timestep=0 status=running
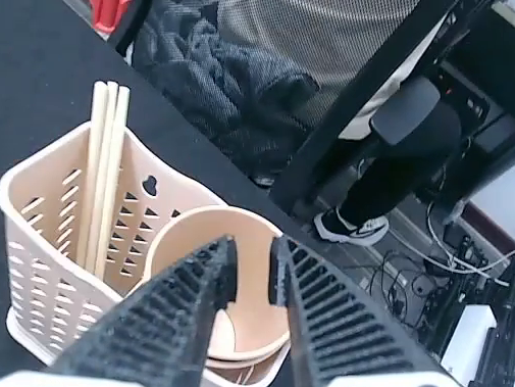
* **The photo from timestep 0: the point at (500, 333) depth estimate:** 40.3 in
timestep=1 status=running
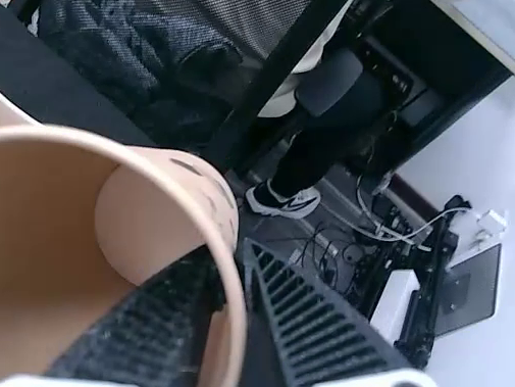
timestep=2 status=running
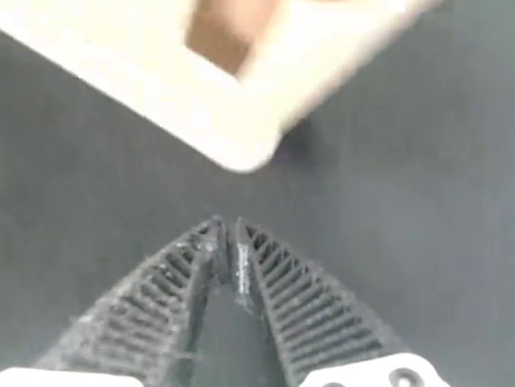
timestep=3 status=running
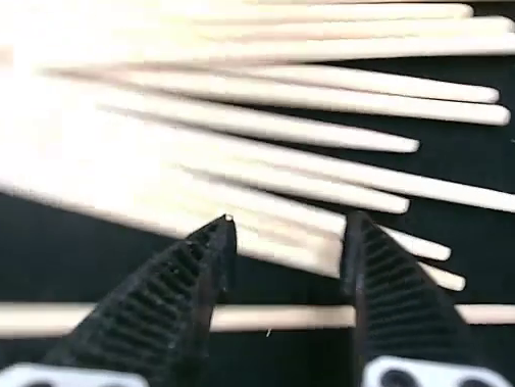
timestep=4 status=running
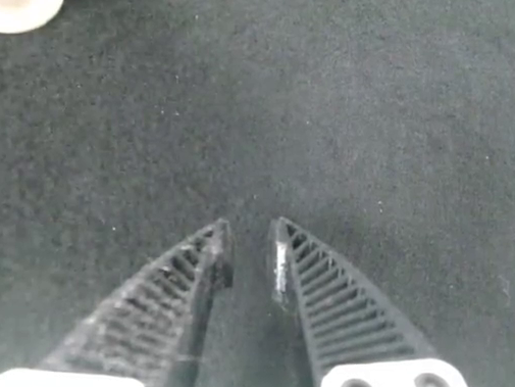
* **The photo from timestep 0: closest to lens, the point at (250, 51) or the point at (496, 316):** the point at (250, 51)
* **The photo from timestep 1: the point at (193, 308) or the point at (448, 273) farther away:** the point at (448, 273)
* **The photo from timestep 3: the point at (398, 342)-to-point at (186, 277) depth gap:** 0.8 in
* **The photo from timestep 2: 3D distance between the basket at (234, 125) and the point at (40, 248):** 3.6 in
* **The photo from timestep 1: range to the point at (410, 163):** 58.9 in
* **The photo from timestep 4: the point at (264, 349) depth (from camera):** 6.2 in
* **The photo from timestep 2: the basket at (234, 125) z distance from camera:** 8.1 in
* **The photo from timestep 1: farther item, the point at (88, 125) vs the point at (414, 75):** the point at (414, 75)
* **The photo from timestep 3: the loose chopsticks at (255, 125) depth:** 5.8 in
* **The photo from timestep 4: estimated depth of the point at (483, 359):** 6.7 in
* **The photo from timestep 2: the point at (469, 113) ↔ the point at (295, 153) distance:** 4.1 in
